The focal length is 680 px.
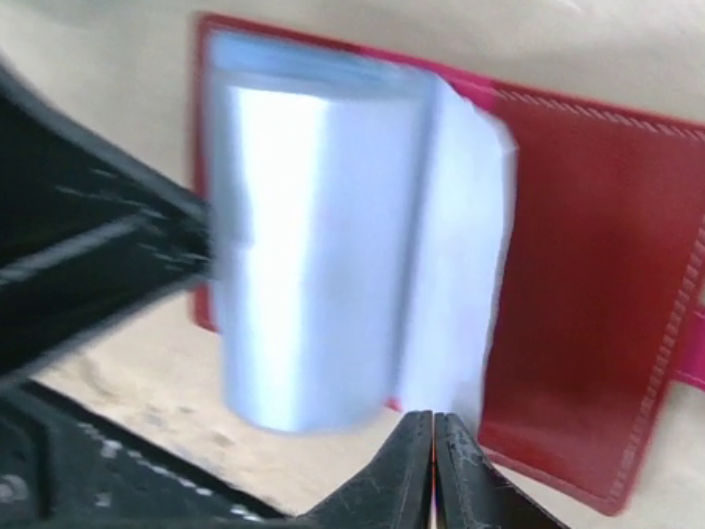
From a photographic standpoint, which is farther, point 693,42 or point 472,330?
point 472,330

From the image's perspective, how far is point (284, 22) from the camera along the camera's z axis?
20.1cm

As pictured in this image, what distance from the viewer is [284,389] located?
17.9 cm

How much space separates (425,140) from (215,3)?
0.287ft

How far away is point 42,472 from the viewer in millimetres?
325

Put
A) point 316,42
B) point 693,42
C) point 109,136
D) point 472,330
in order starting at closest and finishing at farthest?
point 693,42, point 472,330, point 316,42, point 109,136

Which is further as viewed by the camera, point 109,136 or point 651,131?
point 109,136

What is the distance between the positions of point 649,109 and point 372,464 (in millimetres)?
104

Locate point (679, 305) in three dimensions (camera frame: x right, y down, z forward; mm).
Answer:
(78, 10, 152)

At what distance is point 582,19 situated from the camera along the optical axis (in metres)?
0.155

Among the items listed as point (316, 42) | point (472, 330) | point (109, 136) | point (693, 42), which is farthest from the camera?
point (109, 136)

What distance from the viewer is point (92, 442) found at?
30.5cm

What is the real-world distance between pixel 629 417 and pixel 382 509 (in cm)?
10.6

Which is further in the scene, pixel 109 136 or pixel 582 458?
pixel 109 136

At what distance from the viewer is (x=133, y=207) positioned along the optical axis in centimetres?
17.2

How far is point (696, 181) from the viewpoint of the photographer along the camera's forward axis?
0.476 ft

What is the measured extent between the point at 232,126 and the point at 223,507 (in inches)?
6.66

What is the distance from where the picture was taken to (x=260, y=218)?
0.165 meters

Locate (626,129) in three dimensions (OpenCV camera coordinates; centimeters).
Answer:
(6.3, -3.1, 15.1)

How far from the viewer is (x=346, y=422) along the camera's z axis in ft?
0.609

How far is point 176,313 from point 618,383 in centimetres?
16.2

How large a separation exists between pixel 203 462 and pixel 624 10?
221mm

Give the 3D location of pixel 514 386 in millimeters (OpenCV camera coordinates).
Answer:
(45, 34, 182)
